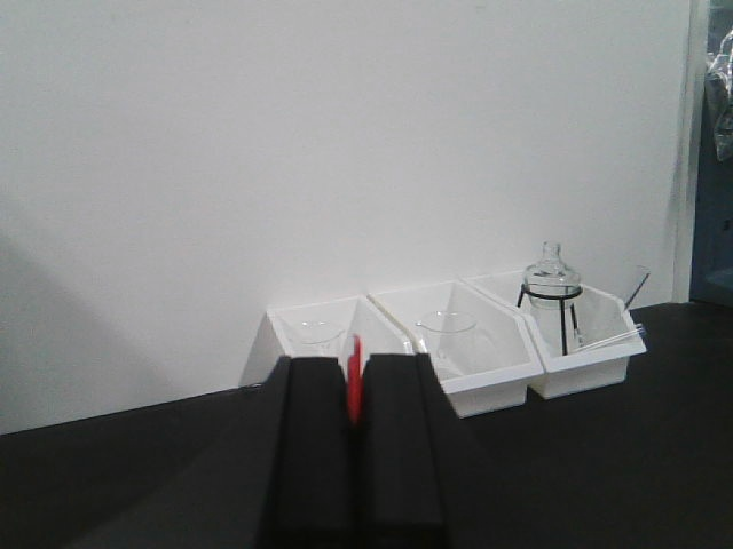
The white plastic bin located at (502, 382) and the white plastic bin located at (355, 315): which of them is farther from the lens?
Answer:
white plastic bin located at (355, 315)
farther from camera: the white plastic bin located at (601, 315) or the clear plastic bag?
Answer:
clear plastic bag
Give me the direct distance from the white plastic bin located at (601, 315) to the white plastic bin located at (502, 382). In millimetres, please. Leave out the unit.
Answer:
216
